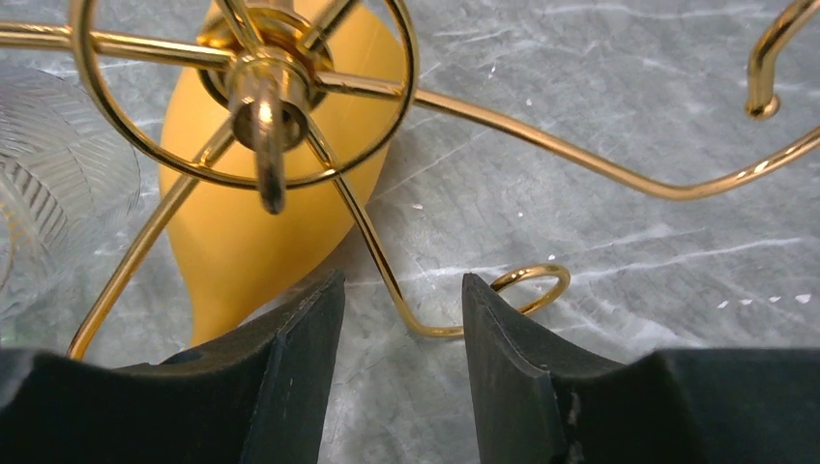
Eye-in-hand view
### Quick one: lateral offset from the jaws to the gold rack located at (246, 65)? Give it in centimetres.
2.3 cm left

